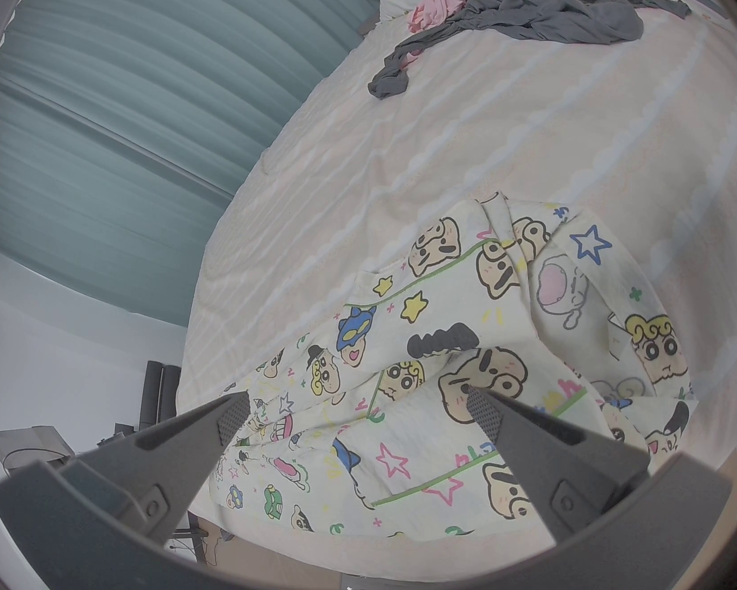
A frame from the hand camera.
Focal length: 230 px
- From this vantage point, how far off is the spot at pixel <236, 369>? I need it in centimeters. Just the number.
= 40.0
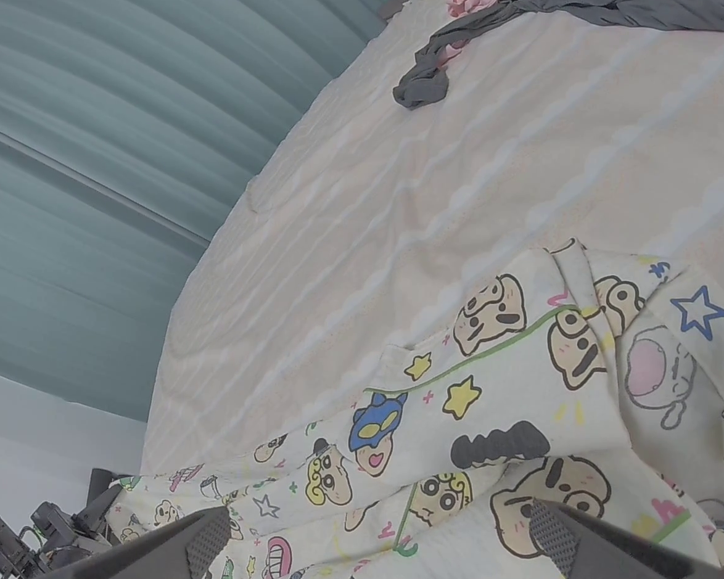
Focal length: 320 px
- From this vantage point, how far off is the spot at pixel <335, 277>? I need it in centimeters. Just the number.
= 35.7
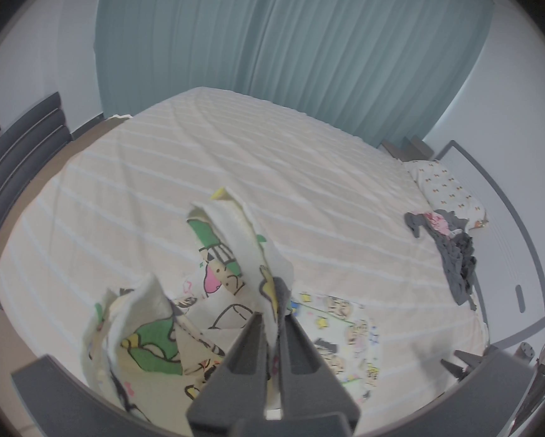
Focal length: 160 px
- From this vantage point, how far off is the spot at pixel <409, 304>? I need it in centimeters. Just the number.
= 32.2
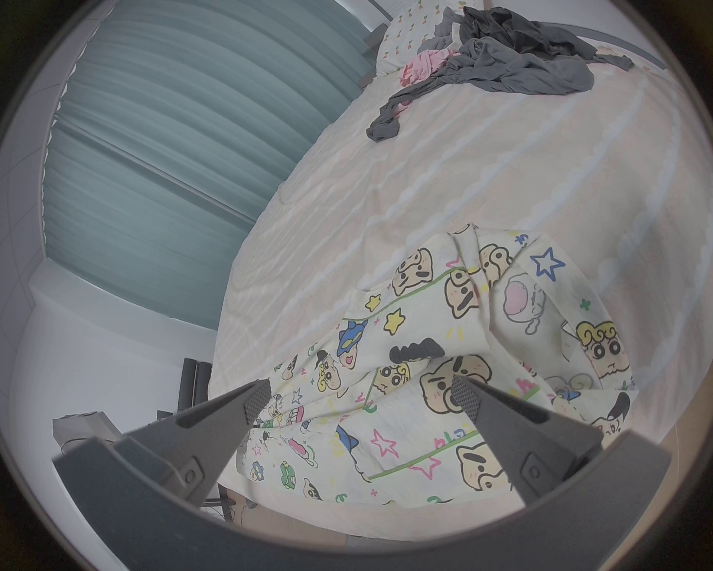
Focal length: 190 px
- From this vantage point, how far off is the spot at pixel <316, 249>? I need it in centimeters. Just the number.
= 37.8
